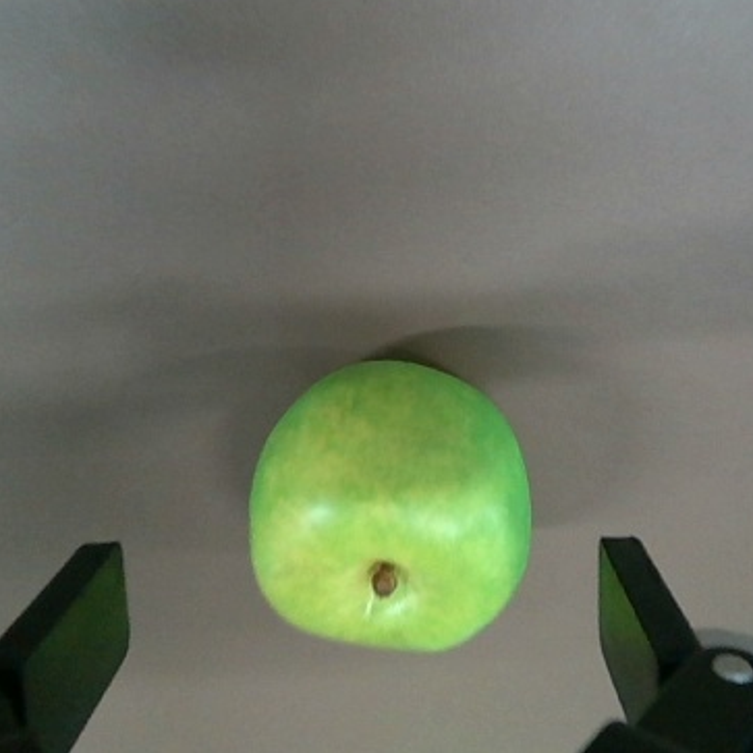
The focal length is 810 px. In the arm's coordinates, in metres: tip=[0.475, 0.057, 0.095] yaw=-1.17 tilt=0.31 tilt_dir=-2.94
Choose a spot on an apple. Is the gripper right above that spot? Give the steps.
Apple: at (393, 507)
Where the gripper would land: (385, 399)
Gap right in the image: about 0.004 m
Gap up in the image: about -0.017 m
Image right, in the arm's axes = (cos(yaw), sin(yaw)) = (cos(-1.17), sin(-1.17)) = (0.390, -0.921)
Image up, in the arm's axes = (-sin(yaw), cos(yaw)) = (0.921, 0.390)
Move = gap right * image right + gap up * image up = 0.004 * (0.390, -0.921) + (-0.017) * (0.921, 0.390) = (-0.014, -0.010) m
Goal = tip + move = (0.475, 0.057) + (-0.014, -0.010) = (0.461, 0.047) m
Length of the move = sqrt((-0.014)^2 + (-0.010)^2) = 0.017 m
Lined up (within 0.02 m)? 0.017 < 0.02, so yes
